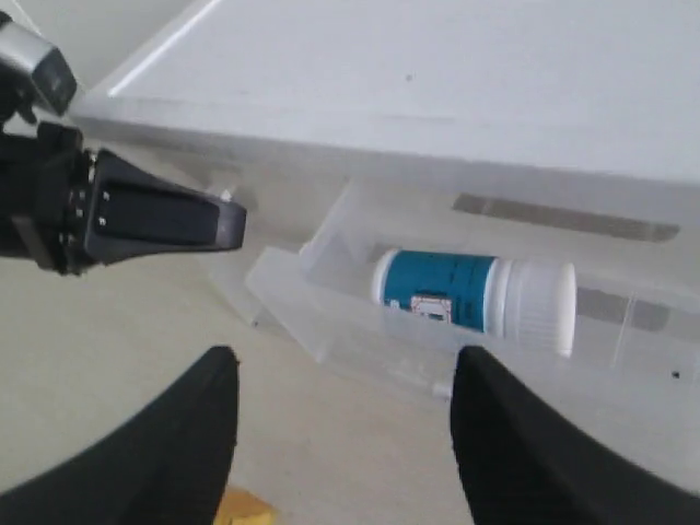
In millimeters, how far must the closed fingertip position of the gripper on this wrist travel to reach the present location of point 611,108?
121

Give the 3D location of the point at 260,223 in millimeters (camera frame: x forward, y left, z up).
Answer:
(335, 54, 9)

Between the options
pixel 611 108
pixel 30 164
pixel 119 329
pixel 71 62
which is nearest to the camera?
pixel 611 108

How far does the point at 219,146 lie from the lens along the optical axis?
0.246 m

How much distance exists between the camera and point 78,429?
462 millimetres

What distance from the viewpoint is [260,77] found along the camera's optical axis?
0.276m

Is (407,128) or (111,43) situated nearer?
(407,128)

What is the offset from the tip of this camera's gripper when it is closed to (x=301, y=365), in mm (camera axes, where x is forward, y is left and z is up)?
(311, 37, -70)

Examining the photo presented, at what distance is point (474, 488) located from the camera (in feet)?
0.329

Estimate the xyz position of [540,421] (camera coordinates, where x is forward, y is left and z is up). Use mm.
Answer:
(86, -31, -29)

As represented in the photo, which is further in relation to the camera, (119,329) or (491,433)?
(119,329)

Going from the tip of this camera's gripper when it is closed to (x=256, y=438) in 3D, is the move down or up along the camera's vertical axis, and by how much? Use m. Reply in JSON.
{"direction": "down", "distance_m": 0.115}

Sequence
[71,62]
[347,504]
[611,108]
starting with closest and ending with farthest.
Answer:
[611,108]
[347,504]
[71,62]

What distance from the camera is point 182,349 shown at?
48.6 cm

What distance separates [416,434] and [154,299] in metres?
0.309

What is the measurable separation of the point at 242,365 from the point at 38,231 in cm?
24.5

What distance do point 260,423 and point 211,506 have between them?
326 millimetres

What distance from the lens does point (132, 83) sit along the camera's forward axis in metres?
0.336

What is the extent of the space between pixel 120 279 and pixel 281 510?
333mm

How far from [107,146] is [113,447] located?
262 millimetres

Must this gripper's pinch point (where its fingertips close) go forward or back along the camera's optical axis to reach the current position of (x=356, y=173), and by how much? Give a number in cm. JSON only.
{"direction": "forward", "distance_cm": 8.9}

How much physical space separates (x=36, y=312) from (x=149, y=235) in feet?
1.406

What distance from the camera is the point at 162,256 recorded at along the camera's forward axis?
58.8 centimetres

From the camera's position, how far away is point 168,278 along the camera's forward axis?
1.836 ft

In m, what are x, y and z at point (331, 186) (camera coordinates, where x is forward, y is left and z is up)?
(0.261, 0.008, 0.025)

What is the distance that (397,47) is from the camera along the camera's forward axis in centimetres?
24.8
